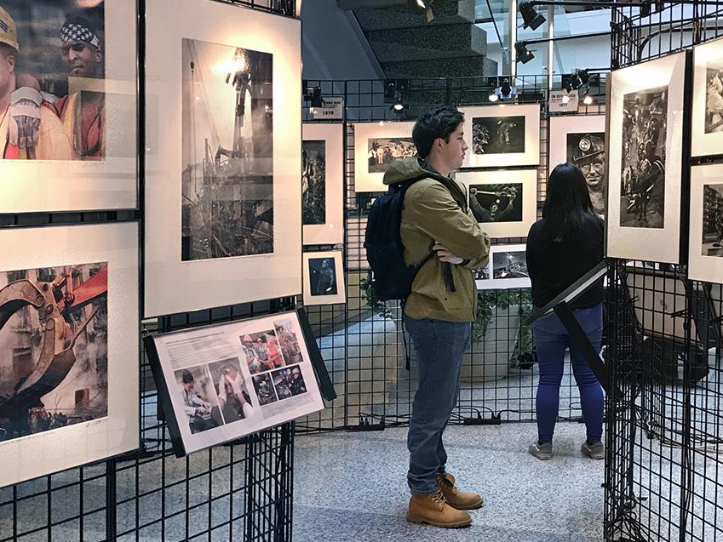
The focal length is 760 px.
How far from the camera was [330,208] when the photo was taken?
4709 millimetres

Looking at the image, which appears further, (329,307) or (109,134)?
(329,307)

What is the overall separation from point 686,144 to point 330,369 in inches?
167

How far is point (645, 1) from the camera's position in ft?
9.17

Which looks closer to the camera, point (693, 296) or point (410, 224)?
point (693, 296)

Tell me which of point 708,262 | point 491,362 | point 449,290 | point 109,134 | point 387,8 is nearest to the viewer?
point 109,134

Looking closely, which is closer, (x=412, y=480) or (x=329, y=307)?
(x=412, y=480)

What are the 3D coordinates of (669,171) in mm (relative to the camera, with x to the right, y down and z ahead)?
(1057, -342, 2519)

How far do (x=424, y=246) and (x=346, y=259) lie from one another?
175cm

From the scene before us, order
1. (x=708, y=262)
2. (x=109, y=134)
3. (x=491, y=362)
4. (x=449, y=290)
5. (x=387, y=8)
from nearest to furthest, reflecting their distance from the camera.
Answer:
(x=109, y=134) < (x=708, y=262) < (x=449, y=290) < (x=491, y=362) < (x=387, y=8)

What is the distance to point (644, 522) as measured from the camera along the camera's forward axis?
320 centimetres

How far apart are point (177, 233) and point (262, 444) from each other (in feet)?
3.12

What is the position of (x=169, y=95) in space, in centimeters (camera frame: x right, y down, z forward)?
(-48, -44, 195)

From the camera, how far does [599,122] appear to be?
4.79 meters

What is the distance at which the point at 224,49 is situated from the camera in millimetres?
2068

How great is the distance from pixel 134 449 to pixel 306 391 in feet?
1.76

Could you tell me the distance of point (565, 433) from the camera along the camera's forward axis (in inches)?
177

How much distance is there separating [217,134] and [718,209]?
4.98 ft

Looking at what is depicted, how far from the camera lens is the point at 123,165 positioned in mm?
1868

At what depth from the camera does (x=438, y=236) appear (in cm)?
297

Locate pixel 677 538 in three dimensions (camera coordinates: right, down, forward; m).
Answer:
(1.27, 1.08, 2.98)

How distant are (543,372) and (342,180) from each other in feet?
5.60

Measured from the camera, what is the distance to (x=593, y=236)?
394cm
